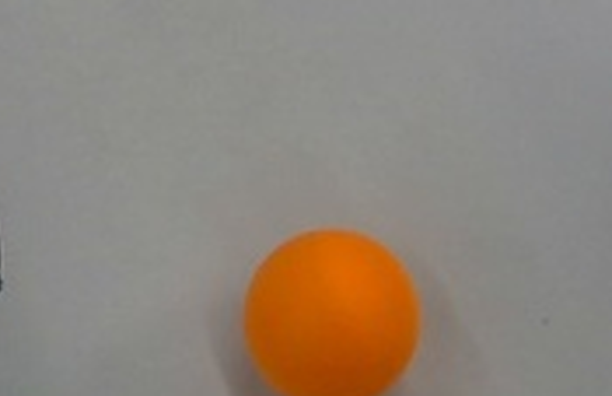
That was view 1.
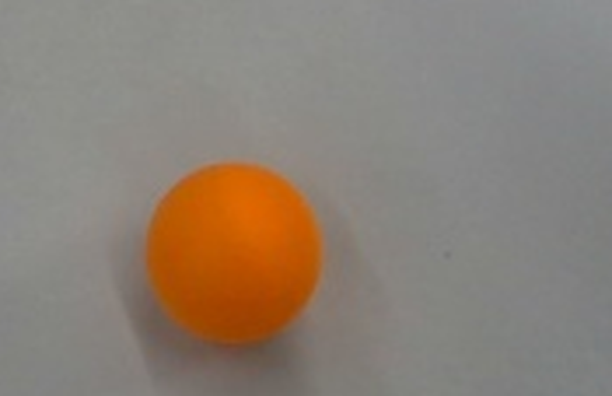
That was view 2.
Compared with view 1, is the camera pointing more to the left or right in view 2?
right
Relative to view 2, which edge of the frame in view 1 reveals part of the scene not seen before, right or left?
left
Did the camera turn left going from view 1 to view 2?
no
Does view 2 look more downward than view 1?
yes
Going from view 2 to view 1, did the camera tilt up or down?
up
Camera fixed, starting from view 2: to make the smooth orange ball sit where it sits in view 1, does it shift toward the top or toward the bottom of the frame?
toward the bottom
